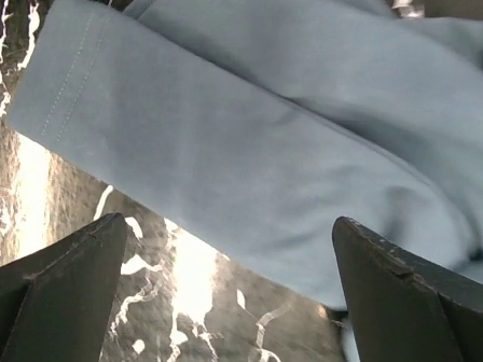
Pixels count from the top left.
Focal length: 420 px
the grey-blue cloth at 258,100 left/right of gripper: right
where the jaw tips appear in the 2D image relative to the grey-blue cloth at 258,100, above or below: below
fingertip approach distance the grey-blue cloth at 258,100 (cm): 5.4
